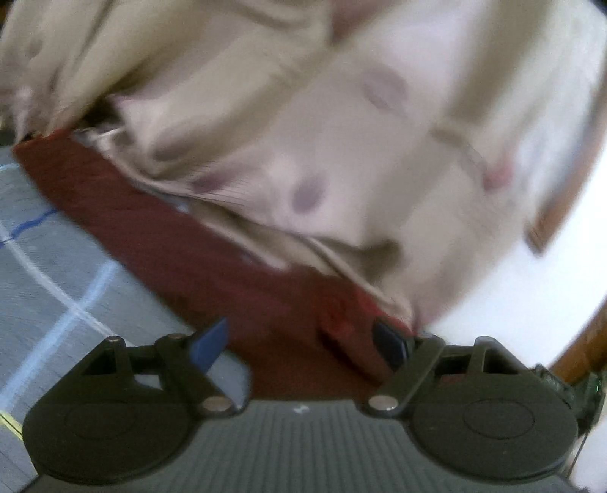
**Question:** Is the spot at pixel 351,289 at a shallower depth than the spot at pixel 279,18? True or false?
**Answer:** False.

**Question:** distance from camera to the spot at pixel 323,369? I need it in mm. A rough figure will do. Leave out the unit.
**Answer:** 262

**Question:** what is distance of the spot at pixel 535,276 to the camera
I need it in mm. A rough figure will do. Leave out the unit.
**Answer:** 509

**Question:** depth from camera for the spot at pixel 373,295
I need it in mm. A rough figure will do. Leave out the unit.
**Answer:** 500

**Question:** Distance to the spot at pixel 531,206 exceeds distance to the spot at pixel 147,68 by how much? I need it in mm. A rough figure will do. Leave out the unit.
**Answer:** 74

